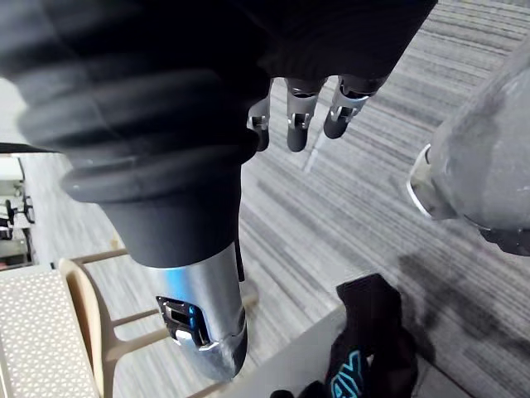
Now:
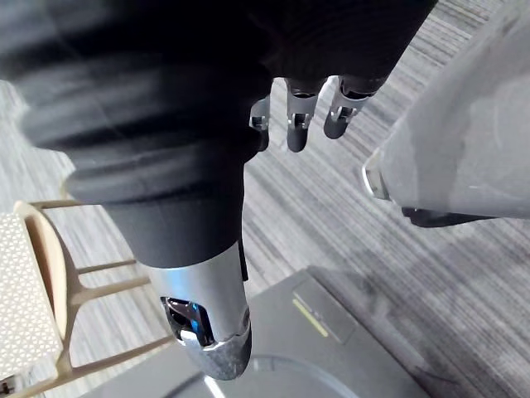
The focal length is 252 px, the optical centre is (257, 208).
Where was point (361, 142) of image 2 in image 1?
[393, 146]
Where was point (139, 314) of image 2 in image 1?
[187, 361]
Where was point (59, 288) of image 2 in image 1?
[95, 343]
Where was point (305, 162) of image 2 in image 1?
[331, 179]
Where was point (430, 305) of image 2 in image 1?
[522, 334]
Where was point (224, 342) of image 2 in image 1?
on the gripper
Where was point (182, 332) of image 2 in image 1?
on the gripper
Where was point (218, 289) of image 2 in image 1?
on the gripper
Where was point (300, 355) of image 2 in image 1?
out of view
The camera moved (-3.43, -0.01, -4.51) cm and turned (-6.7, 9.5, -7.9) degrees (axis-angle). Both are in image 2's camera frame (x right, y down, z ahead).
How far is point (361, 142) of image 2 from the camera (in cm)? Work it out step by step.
Same point in image 1: (393, 146)
Lens distortion: small
Corrected for the turn = (393, 146) rotated by (6.7, -9.5, 7.9) degrees = (355, 136)
Disparity in x = 355 - 361 = -6 px, too small to triangulate
Estimated depth ≈ 54.1 cm
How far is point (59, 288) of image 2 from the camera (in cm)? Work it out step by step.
Same point in image 1: (95, 343)
Lens distortion: small
Corrected for the turn = (95, 343) rotated by (6.7, -9.5, 7.9) degrees = (22, 295)
Disparity in x = 22 - 59 = -37 px
Pixels from centre = 22 - 257 = -235 px
Depth = (focal length · move right - pixels from centre · move ahead) / disparity = (252 · (-3.43) - (-235) · (-4.51)) / (-37) = (-864.36 - 1059.85) / (-37) = -1924.21 / (-37) = 52.0 cm
